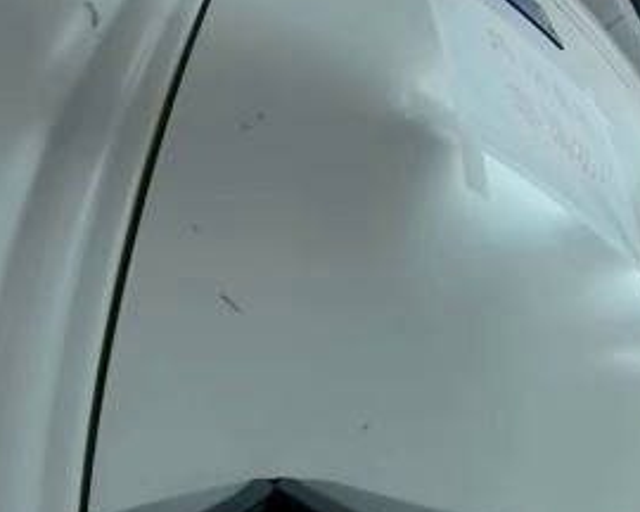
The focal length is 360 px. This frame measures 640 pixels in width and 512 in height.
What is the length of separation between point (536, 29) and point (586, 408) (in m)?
0.40

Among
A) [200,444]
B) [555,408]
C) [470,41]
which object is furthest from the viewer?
[470,41]

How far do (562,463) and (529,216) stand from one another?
13.5cm

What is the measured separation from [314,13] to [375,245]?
0.12 m

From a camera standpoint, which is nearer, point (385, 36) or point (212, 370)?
point (212, 370)

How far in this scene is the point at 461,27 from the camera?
0.808ft

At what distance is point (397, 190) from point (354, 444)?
99mm

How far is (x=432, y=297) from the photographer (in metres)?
0.14

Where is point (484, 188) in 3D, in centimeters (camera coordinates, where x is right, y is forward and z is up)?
(8.5, 18.3, 3.6)

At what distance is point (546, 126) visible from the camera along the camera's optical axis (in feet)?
0.84

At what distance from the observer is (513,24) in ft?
1.05

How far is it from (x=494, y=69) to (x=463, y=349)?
212 millimetres

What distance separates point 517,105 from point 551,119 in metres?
0.05

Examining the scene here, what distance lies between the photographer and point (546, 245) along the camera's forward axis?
0.20 m

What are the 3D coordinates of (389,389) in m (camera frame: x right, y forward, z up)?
(0.025, 0.119, -0.046)

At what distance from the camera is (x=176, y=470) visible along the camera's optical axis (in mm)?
84

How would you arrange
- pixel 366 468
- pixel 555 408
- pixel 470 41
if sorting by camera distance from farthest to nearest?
pixel 470 41 > pixel 555 408 > pixel 366 468

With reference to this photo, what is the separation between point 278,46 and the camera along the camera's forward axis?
0.14 metres

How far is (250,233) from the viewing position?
0.368ft

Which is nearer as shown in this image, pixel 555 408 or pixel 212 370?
pixel 212 370

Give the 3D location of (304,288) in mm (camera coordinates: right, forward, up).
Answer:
(-5, 115, -10)

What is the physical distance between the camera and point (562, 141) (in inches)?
10.40

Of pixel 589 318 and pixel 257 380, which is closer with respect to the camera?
pixel 257 380
